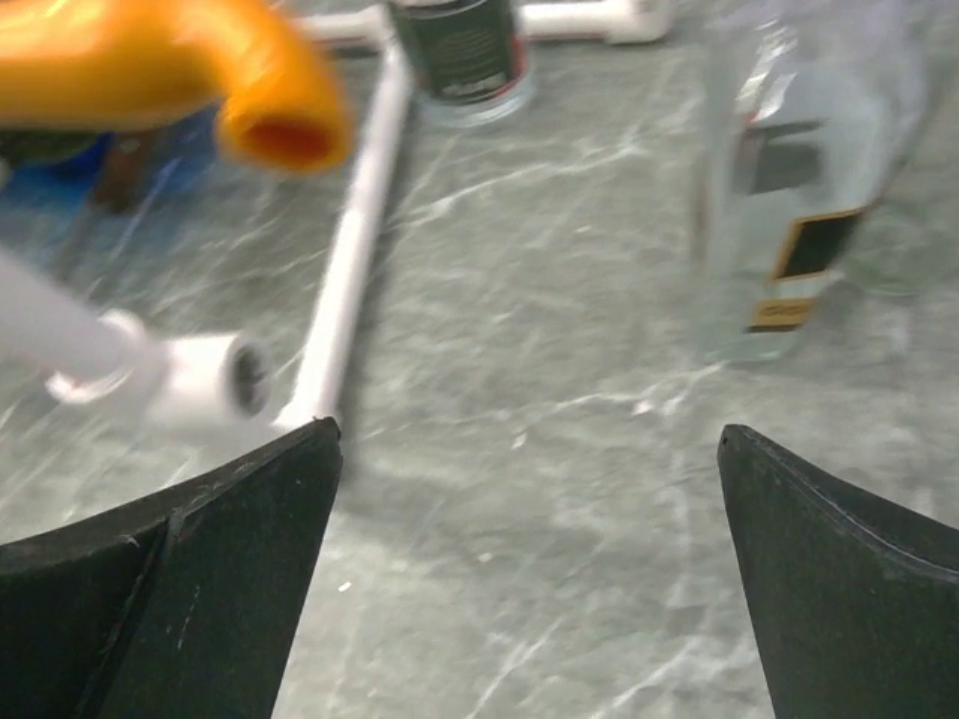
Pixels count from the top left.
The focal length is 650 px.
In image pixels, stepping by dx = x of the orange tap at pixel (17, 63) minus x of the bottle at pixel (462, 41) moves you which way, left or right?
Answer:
left
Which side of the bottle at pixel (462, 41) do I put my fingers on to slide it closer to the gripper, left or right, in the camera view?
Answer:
left
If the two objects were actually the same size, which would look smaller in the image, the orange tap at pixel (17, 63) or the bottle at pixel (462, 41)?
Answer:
the bottle
